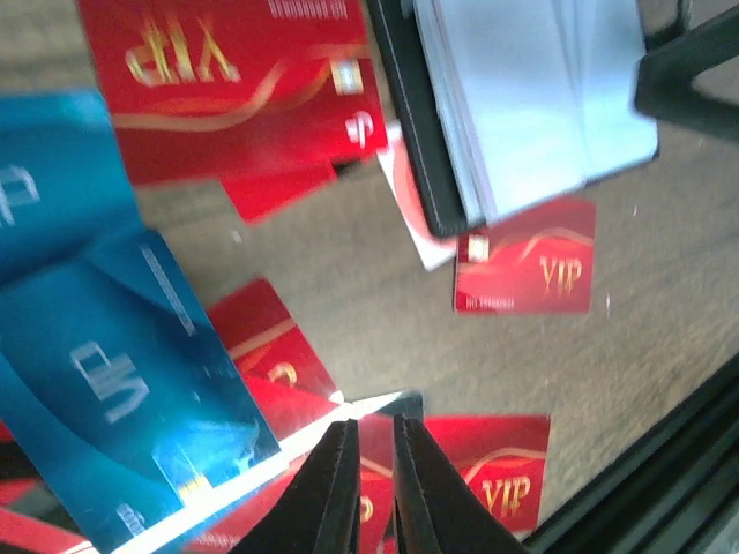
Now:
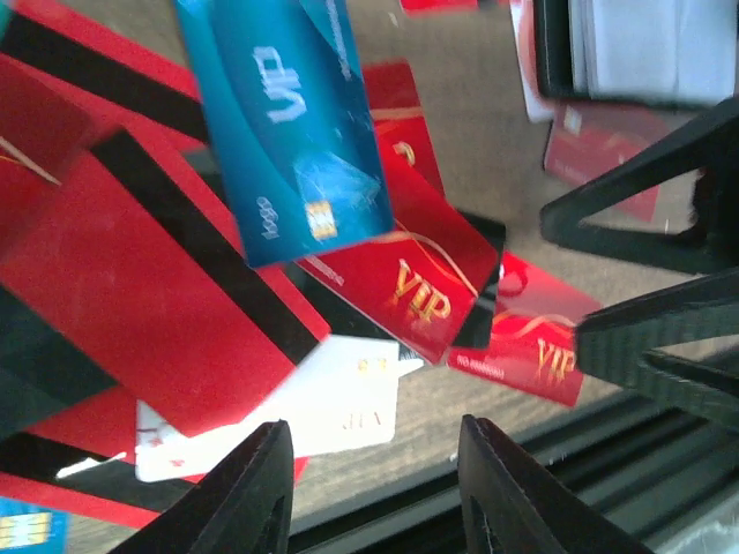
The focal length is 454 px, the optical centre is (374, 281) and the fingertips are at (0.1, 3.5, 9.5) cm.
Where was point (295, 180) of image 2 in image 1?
[157, 470]
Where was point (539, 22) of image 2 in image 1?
[414, 163]
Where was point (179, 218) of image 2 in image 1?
out of view
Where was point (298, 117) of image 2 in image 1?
[142, 402]
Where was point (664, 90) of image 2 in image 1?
[575, 182]
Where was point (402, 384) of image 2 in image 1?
out of view
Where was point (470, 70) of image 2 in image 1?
[344, 249]
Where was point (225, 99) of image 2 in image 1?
[47, 426]
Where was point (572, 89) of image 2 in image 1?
[468, 221]
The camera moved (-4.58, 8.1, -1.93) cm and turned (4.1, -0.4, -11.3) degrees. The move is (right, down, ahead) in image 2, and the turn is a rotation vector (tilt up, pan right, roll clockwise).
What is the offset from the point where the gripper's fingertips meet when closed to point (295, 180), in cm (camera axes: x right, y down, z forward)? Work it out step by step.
Same point in image 1: (157, 470)
Lens distortion: small
Without the rotation = (157, 470) rotated by (-4.1, 0.4, 11.3) degrees = (118, 461)
Parallax in y = 461 - 180 = 281 px
Pixels from centre = 461 - 281 = 180 px
Depth = (focal length * move down - pixels from centre * move ahead) / parallax = (454 * 8.1 - 180 * (-1.93)) / 281 = (3677.4 - (-347.4)) / 281 = 4024.8 / 281 = 14.3 cm
Right of the camera = (x - centre x) * depth / focal length = (295 - 374) * 14.3 / 454 = -2.5 cm
Down from the camera = (y - centre y) * depth / focal length = (180 - 281) * 14.3 / 454 = -3.2 cm
Offset = (right, down, depth) - fingertips = (-2.5, -3.2, 14.3) - (0.1, 3.5, 9.5) = (-2.6, -6.7, 4.8) cm
Is that point where the fingertips would close? no
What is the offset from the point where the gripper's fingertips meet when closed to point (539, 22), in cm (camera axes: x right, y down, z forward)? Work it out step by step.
Same point in image 1: (414, 163)
Lens distortion: small
Without the rotation = (414, 163) rotated by (-4.1, 0.4, 11.3) degrees = (435, 207)
Parallax in y = 207 - 22 = 185 px
Pixels from centre = 207 - 281 = -74 px
Depth = (focal length * move down - pixels from centre * move ahead) / parallax = (454 * 8.1 - (-74) * (-1.93)) / 185 = (3677.4 - 142.82) / 185 = 3534.58 / 185 = 19.1 cm
Right of the camera = (x - centre x) * depth / focal length = (539 - 374) * 19.1 / 454 = 6.9 cm
Down from the camera = (y - centre y) * depth / focal length = (22 - 281) * 19.1 / 454 = -10.9 cm
Offset = (right, down, depth) - fingertips = (6.9, -10.9, 19.1) - (0.1, 3.5, 9.5) = (6.8, -14.4, 9.6) cm
Is that point where the fingertips would close? no
